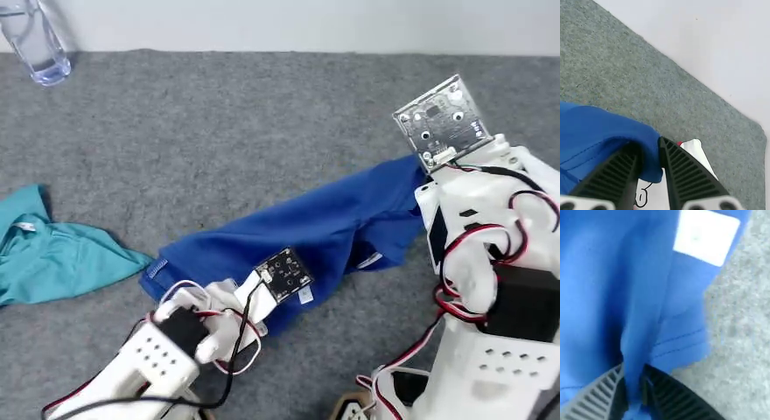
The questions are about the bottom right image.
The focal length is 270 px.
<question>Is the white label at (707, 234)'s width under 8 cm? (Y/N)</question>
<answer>Y</answer>
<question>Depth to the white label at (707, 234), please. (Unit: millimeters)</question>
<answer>145</answer>
